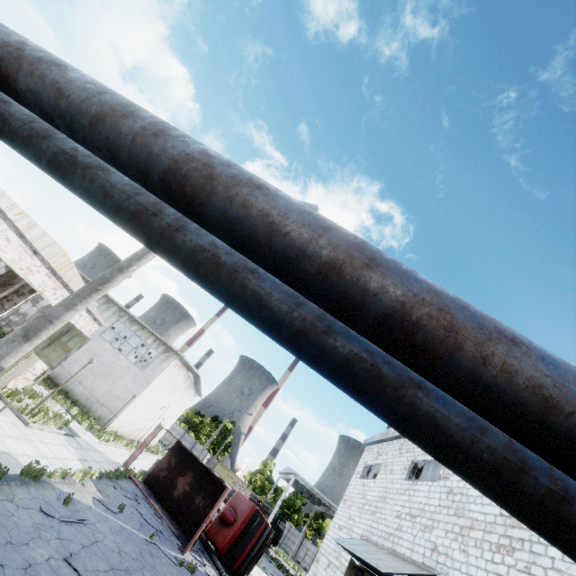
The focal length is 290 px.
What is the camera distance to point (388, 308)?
5.76 feet

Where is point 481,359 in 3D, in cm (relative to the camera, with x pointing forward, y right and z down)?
(164, 110, 41)

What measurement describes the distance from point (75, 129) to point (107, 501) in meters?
15.2

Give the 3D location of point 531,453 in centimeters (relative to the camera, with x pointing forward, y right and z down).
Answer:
(239, 202, 137)

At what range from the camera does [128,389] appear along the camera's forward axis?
24.5m

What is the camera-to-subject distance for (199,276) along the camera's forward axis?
2.99m

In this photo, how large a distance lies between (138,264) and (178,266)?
4.36 metres

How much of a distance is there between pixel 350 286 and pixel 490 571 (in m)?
11.2

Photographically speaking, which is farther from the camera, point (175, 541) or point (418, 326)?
point (175, 541)

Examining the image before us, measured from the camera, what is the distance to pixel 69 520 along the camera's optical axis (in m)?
8.66

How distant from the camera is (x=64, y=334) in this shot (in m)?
13.1

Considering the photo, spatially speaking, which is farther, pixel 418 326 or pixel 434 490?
pixel 434 490

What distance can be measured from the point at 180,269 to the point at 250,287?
87 centimetres

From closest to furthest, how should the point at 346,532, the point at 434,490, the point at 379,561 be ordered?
the point at 379,561 < the point at 434,490 < the point at 346,532

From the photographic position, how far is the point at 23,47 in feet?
8.43

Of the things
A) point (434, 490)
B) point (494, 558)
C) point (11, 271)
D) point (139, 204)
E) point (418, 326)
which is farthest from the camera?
point (11, 271)

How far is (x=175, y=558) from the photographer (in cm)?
1228

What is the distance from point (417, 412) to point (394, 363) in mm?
433

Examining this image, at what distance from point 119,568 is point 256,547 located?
11358mm

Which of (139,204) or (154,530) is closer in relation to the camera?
(139,204)

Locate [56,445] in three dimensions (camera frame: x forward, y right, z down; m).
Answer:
(13.13, -10.57, 7.16)

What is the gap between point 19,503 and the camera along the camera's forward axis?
766 centimetres

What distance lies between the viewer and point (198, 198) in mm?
2090
